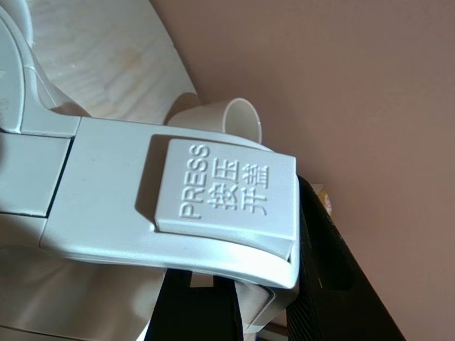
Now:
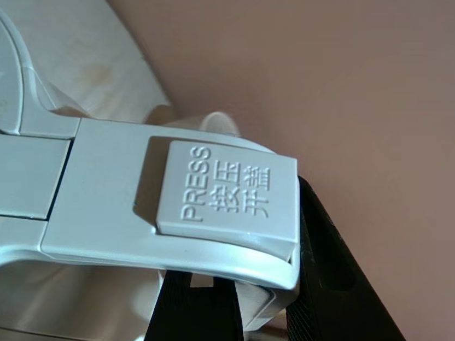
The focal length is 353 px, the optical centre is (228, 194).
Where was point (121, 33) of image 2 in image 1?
[155, 21]
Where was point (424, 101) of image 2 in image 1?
[442, 101]
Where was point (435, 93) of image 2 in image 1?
[454, 94]
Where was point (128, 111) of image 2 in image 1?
[156, 95]
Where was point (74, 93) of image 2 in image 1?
[104, 74]
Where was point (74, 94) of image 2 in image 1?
[104, 76]
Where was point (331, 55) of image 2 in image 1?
[353, 51]
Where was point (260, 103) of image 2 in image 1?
[282, 95]
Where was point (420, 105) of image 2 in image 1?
[438, 105]
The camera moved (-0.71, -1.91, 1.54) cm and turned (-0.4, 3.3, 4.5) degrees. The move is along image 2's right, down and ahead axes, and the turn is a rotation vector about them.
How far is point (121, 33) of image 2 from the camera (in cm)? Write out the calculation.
Same point in image 1: (155, 21)
Lens distortion: small
With the camera's turn undone = (155, 21) rotated by (0.4, -3.3, -4.5) degrees = (119, 23)
Disparity in y = 23 - 33 = -10 px
Pixels from centre = 23 - 194 = -171 px
Depth = (focal length * move down - pixels from centre * move ahead) / disparity = (353 * (-1.91) - (-171) * 1.54) / (-10) = (-674.23 - (-263.34)) / (-10) = -410.89 / (-10) = 41.1 cm
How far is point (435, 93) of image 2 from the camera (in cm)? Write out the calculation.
Same point in image 1: (454, 94)
Lens distortion: small
With the camera's turn undone = (454, 94) rotated by (0.4, -3.3, -4.5) degrees = (419, 79)
Disparity in x = 419 - 435 = -16 px
Pixels from centre = 419 - 228 = 191 px
Depth = (focal length * move right - pixels from centre * move ahead) / disparity = (353 * (-0.71) - 191 * 1.54) / (-16) = (-250.63 - 294.14) / (-16) = -544.77 / (-16) = 34.0 cm
